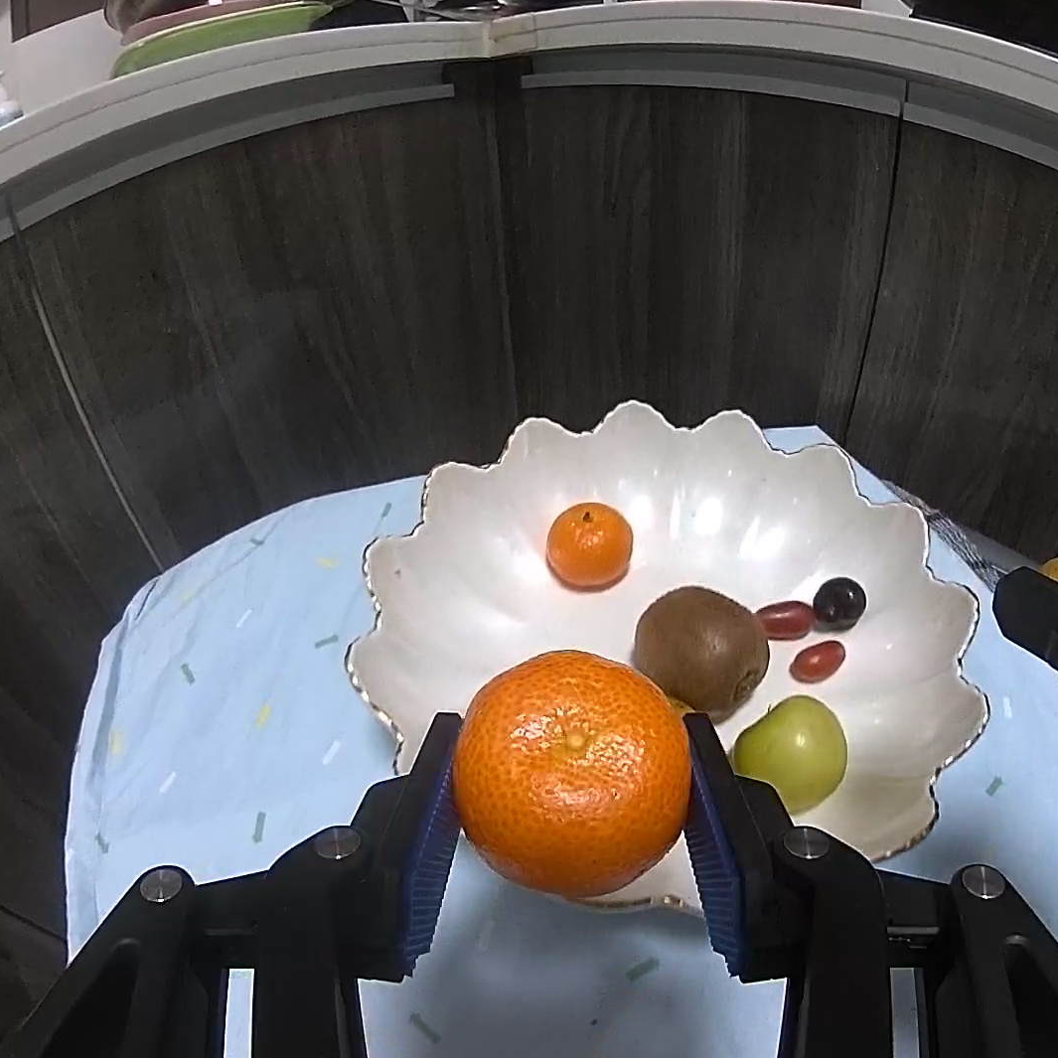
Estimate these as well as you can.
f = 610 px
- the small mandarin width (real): 47 millimeters
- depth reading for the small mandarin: 319 millimeters
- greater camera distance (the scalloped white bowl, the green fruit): The scalloped white bowl
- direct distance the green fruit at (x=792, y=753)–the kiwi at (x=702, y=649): 58 millimeters
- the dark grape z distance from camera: 288 millimeters
